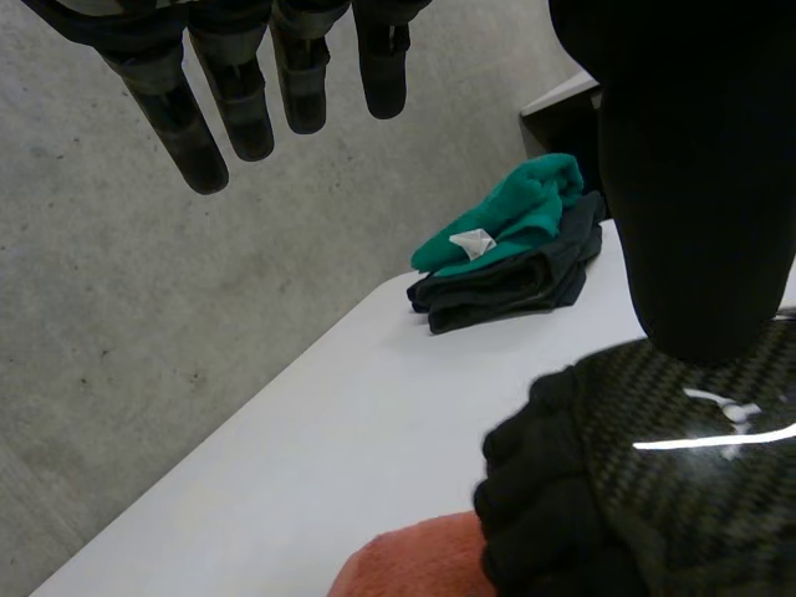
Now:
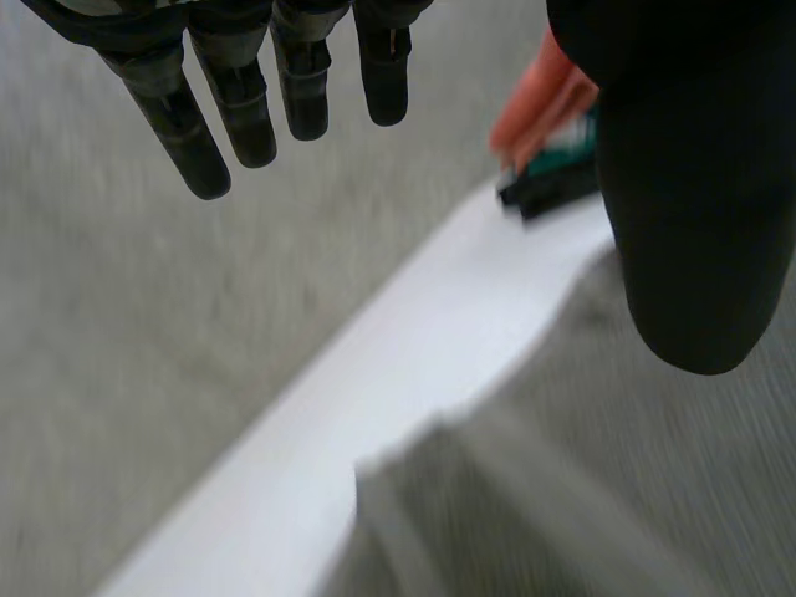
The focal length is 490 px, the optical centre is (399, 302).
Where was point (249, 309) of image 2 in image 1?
[125, 386]
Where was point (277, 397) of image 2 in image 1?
[143, 490]
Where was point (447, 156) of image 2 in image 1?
[363, 242]
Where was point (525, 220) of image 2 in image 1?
[434, 328]
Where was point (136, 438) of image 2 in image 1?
out of view
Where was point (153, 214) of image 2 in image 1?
[25, 270]
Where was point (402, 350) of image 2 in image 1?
[294, 455]
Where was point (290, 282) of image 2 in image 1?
[179, 360]
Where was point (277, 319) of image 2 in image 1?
[158, 399]
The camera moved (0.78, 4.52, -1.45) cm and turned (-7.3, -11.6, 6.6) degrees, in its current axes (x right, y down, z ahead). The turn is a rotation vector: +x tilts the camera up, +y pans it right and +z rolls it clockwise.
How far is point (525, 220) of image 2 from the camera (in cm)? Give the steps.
In image 1: (434, 328)
Lens distortion: small
With the camera's turn undone = (434, 328) rotated by (7.3, 11.6, -6.6) degrees = (536, 255)
Shift in y = 255 − 220 = 35 px
Pixels from centre = 255 − 302 = -47 px
Depth = (focal length × move down − pixels from centre × move ahead) / shift = (490 × 4.52 − (-47) × (-1.45)) / 35 = (2214.8 − 68.15) / 35 = 2146.65 / 35 = 61.3 cm
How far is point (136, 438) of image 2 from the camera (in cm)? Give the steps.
In image 1: out of view, so can't triangulate
Depth ≈ 56.6 cm
